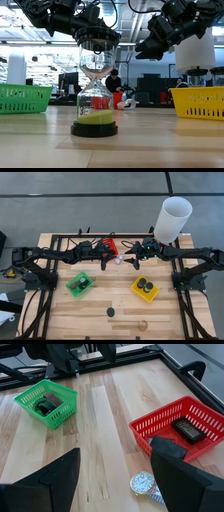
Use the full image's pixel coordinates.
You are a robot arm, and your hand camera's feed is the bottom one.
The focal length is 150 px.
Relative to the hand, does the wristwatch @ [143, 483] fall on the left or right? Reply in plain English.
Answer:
Measured against the claw, the wristwatch @ [143, 483] lies right.
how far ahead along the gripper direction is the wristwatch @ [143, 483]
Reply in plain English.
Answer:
In the pointing direction, the distance still to close between the jaws and the wristwatch @ [143, 483] is 10.3 cm.
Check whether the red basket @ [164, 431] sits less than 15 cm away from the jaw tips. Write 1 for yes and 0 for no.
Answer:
0
